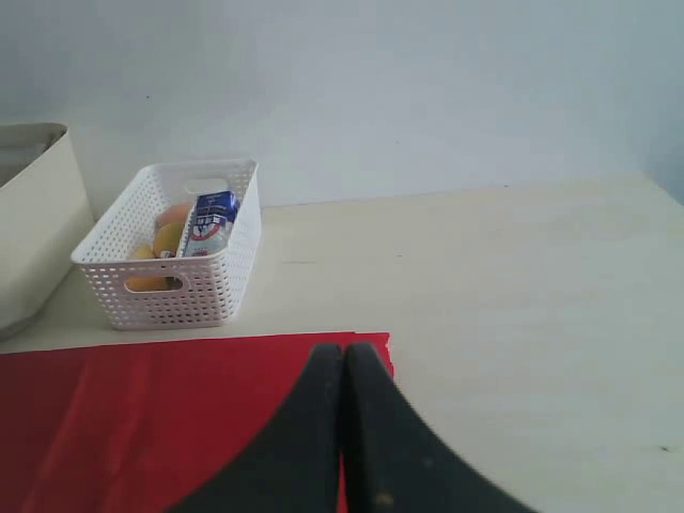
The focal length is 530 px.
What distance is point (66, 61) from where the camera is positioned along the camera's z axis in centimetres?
60.5

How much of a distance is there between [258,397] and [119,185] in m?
0.40

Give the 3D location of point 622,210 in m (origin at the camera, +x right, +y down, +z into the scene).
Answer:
(0.340, -0.032, 0.640)

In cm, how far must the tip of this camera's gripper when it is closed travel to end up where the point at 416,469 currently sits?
5.1

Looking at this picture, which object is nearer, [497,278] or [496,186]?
[497,278]

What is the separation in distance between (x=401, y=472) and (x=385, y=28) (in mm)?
585

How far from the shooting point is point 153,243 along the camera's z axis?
0.58 meters

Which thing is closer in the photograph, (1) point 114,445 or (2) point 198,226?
(1) point 114,445

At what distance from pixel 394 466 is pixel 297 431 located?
0.02 m

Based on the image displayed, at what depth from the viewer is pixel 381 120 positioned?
652 mm

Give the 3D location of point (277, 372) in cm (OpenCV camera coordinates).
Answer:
(-5.3, 11.5, 44.7)

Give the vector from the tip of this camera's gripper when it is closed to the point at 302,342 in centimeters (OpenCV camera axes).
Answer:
(-3.3, 6.4, 35.6)

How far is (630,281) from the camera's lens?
0.53 m

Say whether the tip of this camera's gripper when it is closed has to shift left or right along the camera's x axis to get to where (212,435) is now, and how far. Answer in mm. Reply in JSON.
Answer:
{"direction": "left", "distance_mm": 96}

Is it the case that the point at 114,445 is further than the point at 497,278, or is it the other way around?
the point at 497,278

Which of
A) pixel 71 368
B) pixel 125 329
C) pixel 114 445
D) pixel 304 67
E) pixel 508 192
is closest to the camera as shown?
pixel 114 445

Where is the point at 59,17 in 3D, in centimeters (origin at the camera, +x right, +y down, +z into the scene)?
(-30.5, -23.8, 57.8)

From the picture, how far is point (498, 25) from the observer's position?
59.1 cm

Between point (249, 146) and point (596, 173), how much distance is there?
456 mm

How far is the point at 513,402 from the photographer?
41.3 centimetres

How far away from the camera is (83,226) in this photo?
0.65 meters

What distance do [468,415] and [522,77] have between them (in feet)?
1.34

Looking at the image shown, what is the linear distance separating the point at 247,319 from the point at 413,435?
45.4 cm

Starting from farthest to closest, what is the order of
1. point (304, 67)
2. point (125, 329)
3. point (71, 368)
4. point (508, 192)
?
point (508, 192), point (304, 67), point (125, 329), point (71, 368)

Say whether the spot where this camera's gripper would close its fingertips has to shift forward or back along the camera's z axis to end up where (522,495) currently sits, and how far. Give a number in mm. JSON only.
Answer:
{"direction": "forward", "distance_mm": 230}

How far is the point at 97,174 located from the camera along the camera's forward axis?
0.69 meters

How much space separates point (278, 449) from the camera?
0.246ft
